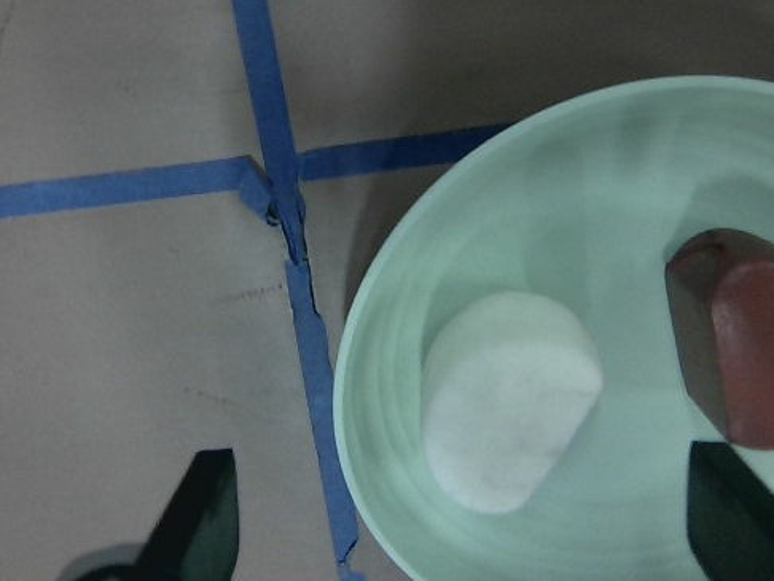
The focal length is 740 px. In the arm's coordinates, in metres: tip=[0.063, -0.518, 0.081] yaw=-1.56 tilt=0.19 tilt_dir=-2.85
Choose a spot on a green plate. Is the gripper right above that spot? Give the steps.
Green plate: at (570, 210)
Spot straight below the gripper: (426, 313)
Error right in the image: about 0.045 m
Error up in the image: about 0.032 m
Image right, in the arm's axes = (cos(yaw), sin(yaw)) = (cos(-1.56), sin(-1.56)) = (0.011, -1.000)
Image up, in the arm's axes = (-sin(yaw), cos(yaw)) = (1.000, 0.011)
Move = error right * image right + error up * image up = 0.045 * (0.011, -1.000) + 0.032 * (1.000, 0.011) = (0.032, -0.045) m
Goal = tip + move = (0.063, -0.518) + (0.032, -0.045) = (0.095, -0.563) m
Distance to move = sqrt(0.032^2 + (-0.045)^2) = 0.055 m
Lined up (within 0.02 m)? 0.055 >= 0.02, so no
